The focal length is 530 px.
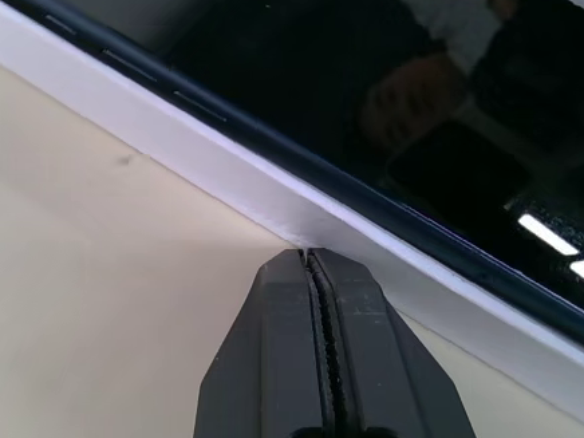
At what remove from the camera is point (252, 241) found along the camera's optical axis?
0.103 metres

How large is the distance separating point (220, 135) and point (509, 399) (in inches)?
2.89

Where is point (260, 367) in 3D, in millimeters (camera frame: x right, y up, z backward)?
(-4, -18, -65)

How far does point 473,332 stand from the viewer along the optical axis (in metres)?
0.096

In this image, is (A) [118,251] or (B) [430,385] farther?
(A) [118,251]

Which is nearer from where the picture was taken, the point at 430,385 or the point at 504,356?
the point at 430,385

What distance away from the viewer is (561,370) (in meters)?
0.090

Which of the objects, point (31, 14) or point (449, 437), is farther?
point (31, 14)

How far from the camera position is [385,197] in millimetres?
88

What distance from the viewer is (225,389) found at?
0.062 metres

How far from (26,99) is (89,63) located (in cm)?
2.5

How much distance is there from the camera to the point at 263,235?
0.103 m

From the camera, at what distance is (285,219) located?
9.5 cm

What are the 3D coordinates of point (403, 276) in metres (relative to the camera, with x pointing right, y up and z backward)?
(0.019, -0.010, -0.091)

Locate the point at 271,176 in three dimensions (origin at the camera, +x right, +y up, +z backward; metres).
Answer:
(-0.004, 0.007, -0.088)

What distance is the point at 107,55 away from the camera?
0.286 ft

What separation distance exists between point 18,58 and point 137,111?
0.094ft

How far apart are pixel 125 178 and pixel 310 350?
0.057 meters

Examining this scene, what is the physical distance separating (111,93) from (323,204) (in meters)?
0.041

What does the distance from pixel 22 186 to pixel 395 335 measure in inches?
2.96

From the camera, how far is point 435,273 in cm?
8.6
